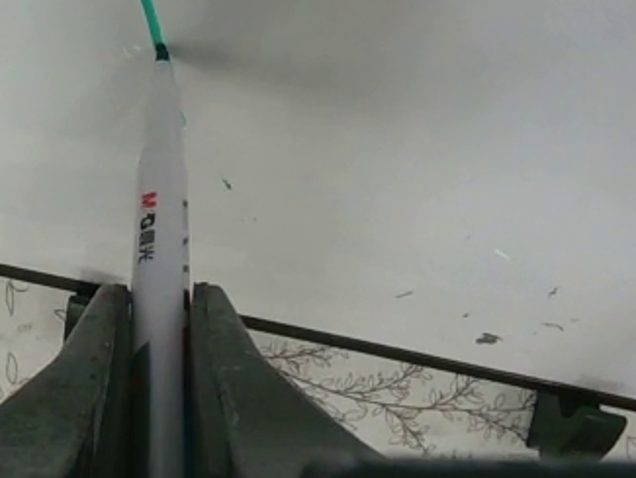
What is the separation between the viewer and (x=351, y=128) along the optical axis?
0.644 ft

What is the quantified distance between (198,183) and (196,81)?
0.033 meters

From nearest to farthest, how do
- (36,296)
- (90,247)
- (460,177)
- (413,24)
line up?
(413,24), (460,177), (90,247), (36,296)

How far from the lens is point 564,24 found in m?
0.173

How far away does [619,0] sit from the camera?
0.168 metres

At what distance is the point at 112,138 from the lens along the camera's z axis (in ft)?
0.664

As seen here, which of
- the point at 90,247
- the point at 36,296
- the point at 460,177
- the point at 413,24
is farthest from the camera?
the point at 36,296

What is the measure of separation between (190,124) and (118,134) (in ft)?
0.060

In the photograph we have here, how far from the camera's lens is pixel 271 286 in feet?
0.808

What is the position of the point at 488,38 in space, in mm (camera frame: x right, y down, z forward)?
(33, -40, 176)

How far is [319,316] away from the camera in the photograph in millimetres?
255

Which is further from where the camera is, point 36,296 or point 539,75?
point 36,296

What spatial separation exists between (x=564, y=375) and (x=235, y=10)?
0.155 meters

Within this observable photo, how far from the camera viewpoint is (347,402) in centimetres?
28.7

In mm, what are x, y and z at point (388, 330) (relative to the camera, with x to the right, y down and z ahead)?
(19, 26, 258)

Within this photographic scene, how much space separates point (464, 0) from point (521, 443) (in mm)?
172

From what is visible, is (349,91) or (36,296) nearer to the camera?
(349,91)

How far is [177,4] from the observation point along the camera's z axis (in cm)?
17.2

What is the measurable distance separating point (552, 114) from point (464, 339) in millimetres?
87

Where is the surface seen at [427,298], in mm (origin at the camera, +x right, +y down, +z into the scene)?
(29, 16, 245)

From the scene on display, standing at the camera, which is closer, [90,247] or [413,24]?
[413,24]

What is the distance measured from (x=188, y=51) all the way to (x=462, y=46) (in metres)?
0.057

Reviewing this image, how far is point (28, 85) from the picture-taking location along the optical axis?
7.49 inches
